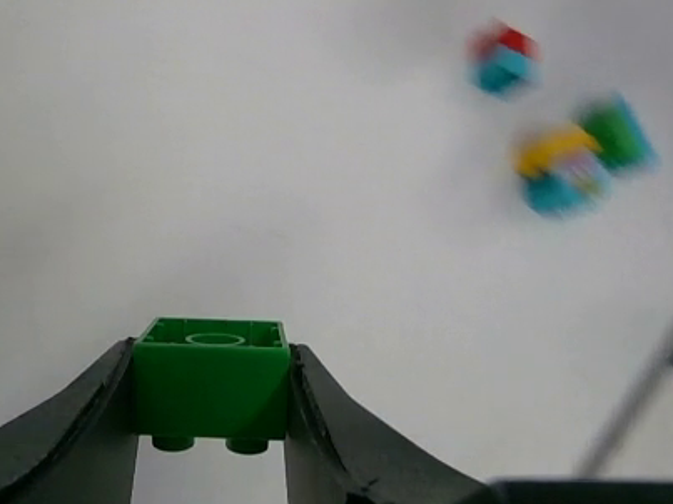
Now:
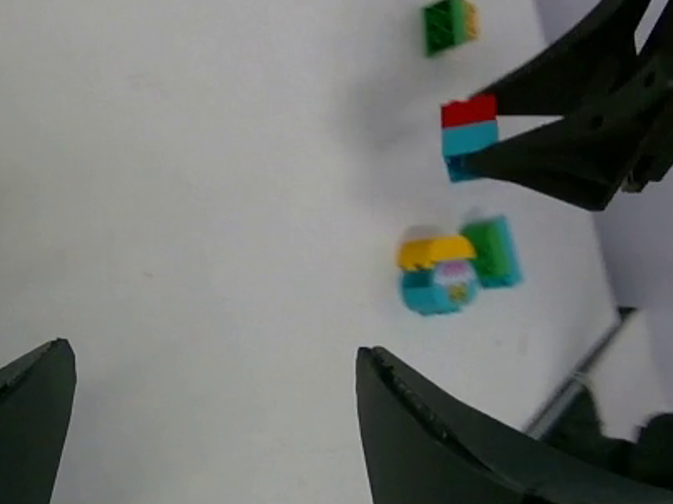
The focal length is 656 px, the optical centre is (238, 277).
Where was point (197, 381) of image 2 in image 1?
[346, 324]
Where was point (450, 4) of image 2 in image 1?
out of view
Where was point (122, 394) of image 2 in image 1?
hidden
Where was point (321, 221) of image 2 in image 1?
[429, 148]
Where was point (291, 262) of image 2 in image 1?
[409, 195]
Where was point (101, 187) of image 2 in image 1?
[218, 168]
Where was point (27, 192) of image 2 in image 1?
[157, 188]
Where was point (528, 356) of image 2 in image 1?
out of view
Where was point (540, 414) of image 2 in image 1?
out of view
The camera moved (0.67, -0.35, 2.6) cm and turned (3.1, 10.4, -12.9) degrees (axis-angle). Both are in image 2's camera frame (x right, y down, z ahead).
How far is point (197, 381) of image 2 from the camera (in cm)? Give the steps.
Match in image 1: (346, 324)
Lens distortion: small
With the camera's turn undone = (346, 324) rotated by (-3.1, -10.4, 12.9) degrees = (210, 368)
Shift in x = 210 - 197 = 13 px
Pixels from centre = 210 - 238 = -28 px
Depth = (focal length × move right - pixels from centre × move ahead) / shift = (656 × 0.67 - (-28) × 2.6) / 13 = (439.52 - (-72.8)) / 13 = 512.32 / 13 = 39.4 cm
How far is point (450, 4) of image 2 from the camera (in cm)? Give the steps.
Match in image 1: out of view, so can't triangulate
Depth by eye ≈ 56.1 cm
